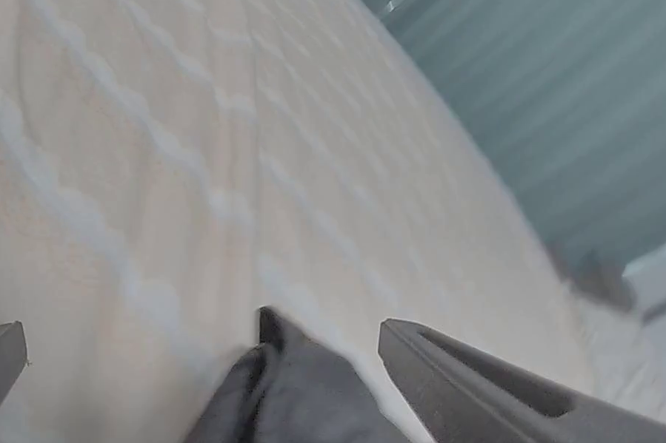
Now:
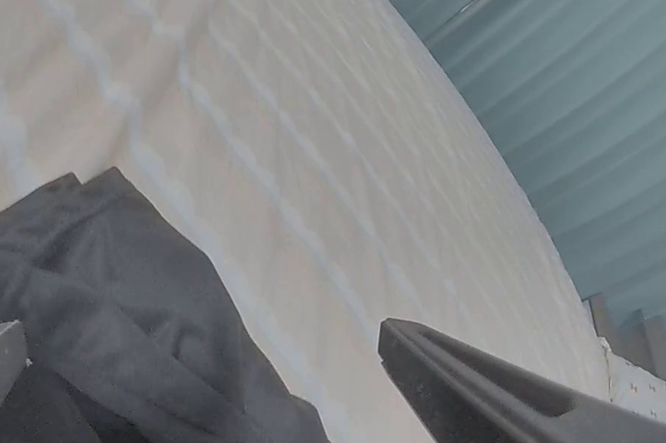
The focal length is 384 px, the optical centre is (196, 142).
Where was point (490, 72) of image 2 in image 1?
[443, 43]
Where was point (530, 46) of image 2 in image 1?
[479, 16]
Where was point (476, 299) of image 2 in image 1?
[488, 284]
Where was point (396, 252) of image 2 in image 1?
[438, 268]
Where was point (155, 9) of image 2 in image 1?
[209, 72]
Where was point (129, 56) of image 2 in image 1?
[215, 148]
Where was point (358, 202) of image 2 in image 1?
[406, 232]
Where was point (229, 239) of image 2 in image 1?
[349, 321]
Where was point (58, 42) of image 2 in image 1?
[148, 153]
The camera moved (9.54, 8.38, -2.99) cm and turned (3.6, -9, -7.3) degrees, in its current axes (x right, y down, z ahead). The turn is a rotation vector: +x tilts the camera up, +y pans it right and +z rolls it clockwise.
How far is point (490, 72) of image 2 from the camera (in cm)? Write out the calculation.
In image 1: (443, 43)
Lens distortion: too large to triangulate
Depth ≈ 109.6 cm
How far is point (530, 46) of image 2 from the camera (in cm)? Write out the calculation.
In image 1: (479, 16)
Lens distortion: too large to triangulate
Depth ≈ 98.8 cm
